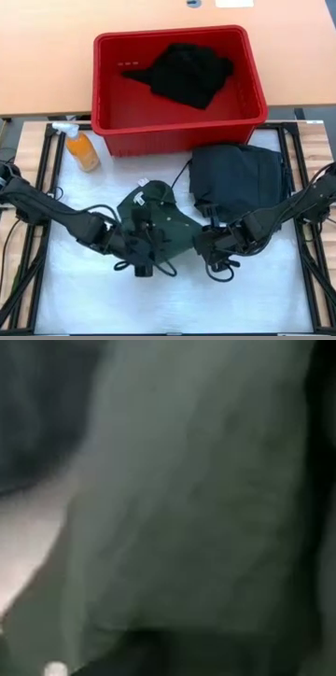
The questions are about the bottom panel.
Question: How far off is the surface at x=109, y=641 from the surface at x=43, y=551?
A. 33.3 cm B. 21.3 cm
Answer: B.

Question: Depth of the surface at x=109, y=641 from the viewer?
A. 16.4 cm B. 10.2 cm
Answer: B.

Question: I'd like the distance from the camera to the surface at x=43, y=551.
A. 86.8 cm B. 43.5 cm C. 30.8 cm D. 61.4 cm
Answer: C.

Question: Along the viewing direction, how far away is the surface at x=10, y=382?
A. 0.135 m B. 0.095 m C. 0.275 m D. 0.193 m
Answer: C.

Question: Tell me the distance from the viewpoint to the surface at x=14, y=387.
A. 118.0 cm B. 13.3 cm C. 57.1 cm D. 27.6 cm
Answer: D.

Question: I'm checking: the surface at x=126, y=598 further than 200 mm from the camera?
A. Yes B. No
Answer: B.

